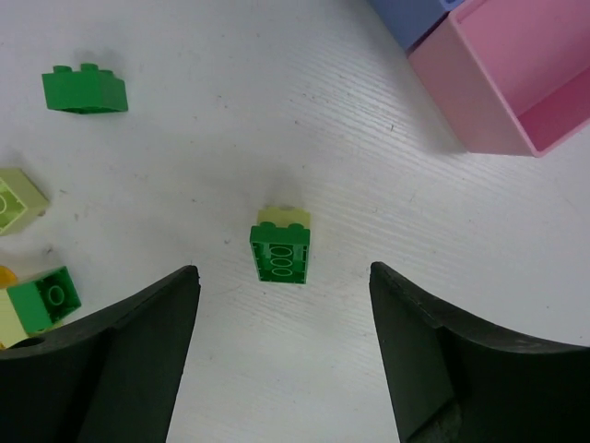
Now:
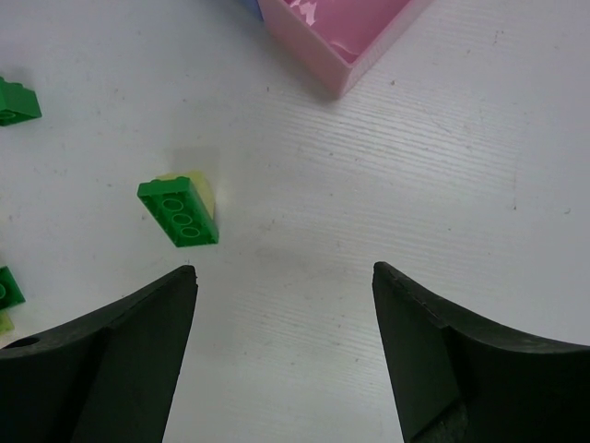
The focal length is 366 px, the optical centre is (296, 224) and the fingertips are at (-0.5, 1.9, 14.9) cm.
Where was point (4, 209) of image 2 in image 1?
[69, 205]
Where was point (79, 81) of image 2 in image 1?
[177, 78]
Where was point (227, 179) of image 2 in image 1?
[327, 217]
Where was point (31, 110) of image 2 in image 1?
[118, 103]
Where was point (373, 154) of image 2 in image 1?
[490, 218]
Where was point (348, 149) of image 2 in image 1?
[464, 208]
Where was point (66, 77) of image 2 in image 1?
[163, 70]
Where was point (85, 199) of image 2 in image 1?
[164, 211]
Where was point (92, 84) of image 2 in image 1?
[192, 84]
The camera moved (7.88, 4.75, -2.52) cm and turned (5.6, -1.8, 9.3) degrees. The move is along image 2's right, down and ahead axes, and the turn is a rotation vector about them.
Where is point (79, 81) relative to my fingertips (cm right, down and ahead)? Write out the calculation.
Same point in image 1: (177, 78)
Lens distortion: small
Without the rotation = (177, 78) rotated by (-5.6, 1.8, -9.3) degrees = (175, 138)
Shift in x = 175 − 79 = 96 px
Pixels from centre = 175 − 296 = -121 px
Depth = (focal length × move right − pixels from centre × move ahead) ÷ shift = (366 × 7.88 − (-121) × (-2.52)) ÷ 96 = (2884.08 − 304.92) ÷ 96 = 2579.16 ÷ 96 = 26.9 cm
Right of the camera ≈ -16.2 cm
Down from the camera ≈ -10.6 cm
Offset = (right, down, depth) − fingertips = (-16.2, -10.6, 26.9) − (-0.5, 1.9, 14.9) = (-15.7, -12.5, 12.0) cm
If I closed now, would that point be between the fingertips? no
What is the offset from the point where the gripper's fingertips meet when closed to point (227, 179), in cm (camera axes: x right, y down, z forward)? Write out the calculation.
Same point in image 1: (327, 217)
Lens distortion: small
Without the rotation = (327, 217) rotated by (-5.6, 1.8, -9.3) degrees = (340, 247)
Shift in x = 340 − 227 = 113 px
Pixels from centre = 340 − 296 = 44 px
Depth = (focal length × move right − pixels from centre × move ahead) ÷ shift = (366 × 7.88 − 44 × (-2.52)) ÷ 113 = (2884.08 − (-110.88)) ÷ 113 = 2994.96 ÷ 113 = 26.5 cm
Right of the camera = (x − centre x) × depth ÷ focal length = (227 − 296) × 26.5 ÷ 366 = -5.0 cm
Down from the camera = (y − centre y) × depth ÷ focal length = (179 − 224) × 26.5 ÷ 366 = -3.3 cm
Offset = (right, down, depth) − fingertips = (-5.0, -3.3, 26.5) − (-0.5, 1.9, 14.9) = (-4.5, -5.2, 11.6) cm
If I closed now, would that point be between the fingertips? no
